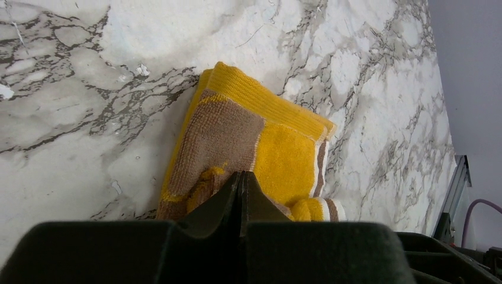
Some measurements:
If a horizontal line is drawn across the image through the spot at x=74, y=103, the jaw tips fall below it.
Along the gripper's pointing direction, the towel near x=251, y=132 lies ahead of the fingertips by 2.1 cm.
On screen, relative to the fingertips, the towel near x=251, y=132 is higher.
